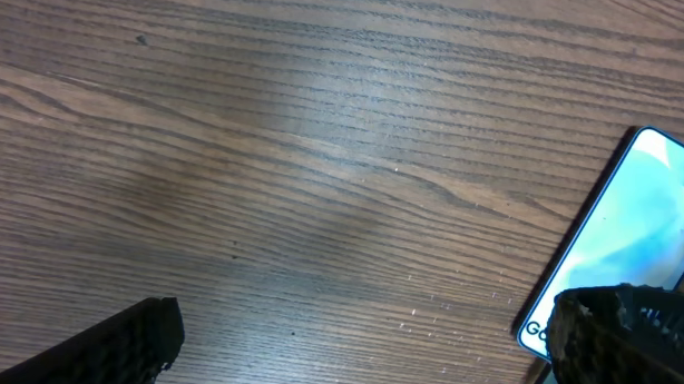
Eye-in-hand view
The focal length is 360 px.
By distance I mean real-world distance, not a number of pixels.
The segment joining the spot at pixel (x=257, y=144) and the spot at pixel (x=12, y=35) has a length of 11.4 cm.
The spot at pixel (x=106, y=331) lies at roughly 7.1 cm from the camera.
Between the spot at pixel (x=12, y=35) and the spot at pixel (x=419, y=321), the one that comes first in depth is the spot at pixel (x=12, y=35).
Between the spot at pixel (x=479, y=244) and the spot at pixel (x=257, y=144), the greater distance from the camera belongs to the spot at pixel (x=479, y=244).
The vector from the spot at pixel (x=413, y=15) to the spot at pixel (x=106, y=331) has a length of 18.8 cm.
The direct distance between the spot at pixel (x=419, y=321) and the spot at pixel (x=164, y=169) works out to 16.8 cm.
